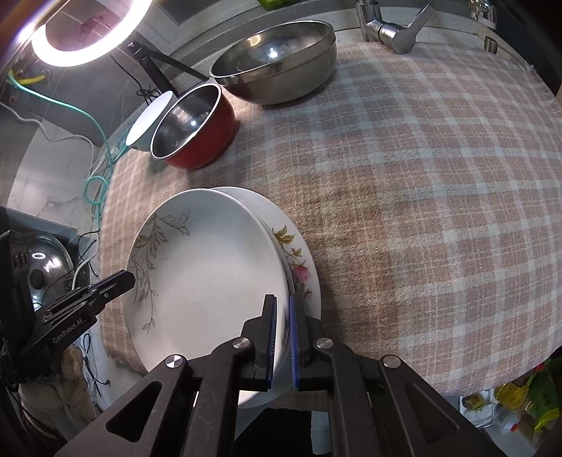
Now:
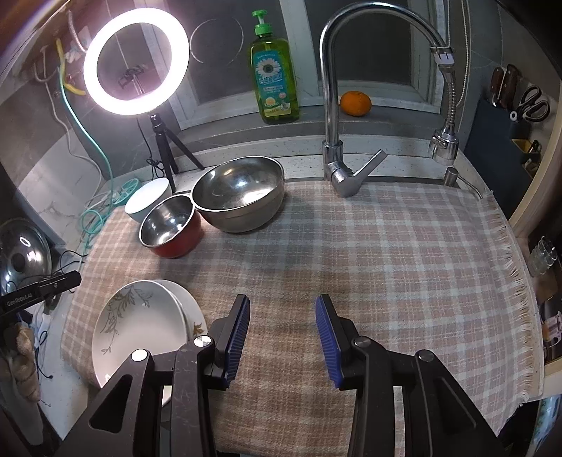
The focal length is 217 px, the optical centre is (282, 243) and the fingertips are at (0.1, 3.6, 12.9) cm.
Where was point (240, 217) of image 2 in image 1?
[290, 71]
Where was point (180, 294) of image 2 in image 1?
[237, 194]
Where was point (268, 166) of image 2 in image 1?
[302, 27]
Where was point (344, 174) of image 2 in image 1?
[393, 28]
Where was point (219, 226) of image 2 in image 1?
[261, 99]
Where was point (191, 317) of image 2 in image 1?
[267, 222]
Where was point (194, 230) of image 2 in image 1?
[226, 120]
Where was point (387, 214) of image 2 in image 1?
[454, 69]
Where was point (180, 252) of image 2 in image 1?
[214, 152]
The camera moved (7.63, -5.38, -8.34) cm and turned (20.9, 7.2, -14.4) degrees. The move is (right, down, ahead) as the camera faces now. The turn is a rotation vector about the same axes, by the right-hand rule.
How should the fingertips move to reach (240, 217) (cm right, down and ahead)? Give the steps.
Same point in image 1: (290, 71)
Lens distortion: too large to triangulate
Depth by eye ≈ 28.0 cm
Right of the camera = (x - centre x) × depth / focal length = (240 - 282) × 28.0 / 217 = -5.4 cm
Down from the camera = (y - centre y) × depth / focal length = (217 - 243) × 28.0 / 217 = -3.4 cm
From the fingertips = (right, down, depth) - fingertips = (-5.4, -3.4, 28.0) - (0.1, 3.6, 12.9) = (-5.5, -7.0, 15.1) cm
Would the fingertips close on that exact spot? no
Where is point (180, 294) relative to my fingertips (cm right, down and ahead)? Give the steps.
Same point in image 1: (237, 194)
Lens distortion: too large to triangulate
Depth by eye ≈ 26.3 cm
Right of the camera ≈ -13.6 cm
Down from the camera ≈ 6.8 cm
From the fingertips = (right, down, depth) - fingertips = (-13.6, 6.8, 26.3) - (0.1, 3.6, 12.9) = (-13.7, 3.2, 13.4) cm
Would the fingertips close on that exact spot? no
